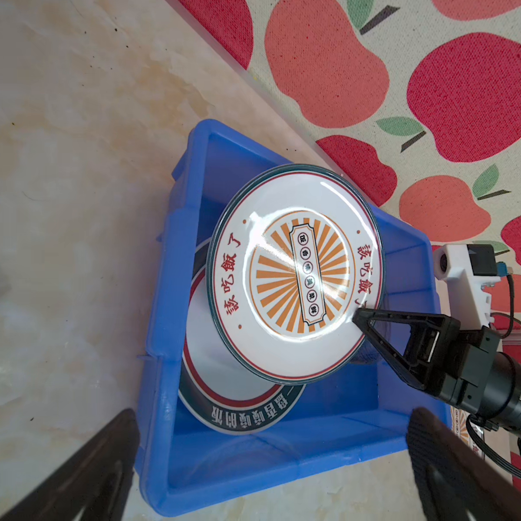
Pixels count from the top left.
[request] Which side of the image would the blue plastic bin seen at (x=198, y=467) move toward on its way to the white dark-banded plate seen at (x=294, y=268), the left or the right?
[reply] right
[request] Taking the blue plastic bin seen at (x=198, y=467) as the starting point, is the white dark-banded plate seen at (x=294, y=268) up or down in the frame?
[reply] up
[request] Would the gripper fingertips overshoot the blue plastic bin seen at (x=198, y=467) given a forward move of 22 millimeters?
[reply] no
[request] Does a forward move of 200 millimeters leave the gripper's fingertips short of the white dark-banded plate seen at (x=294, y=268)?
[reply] no
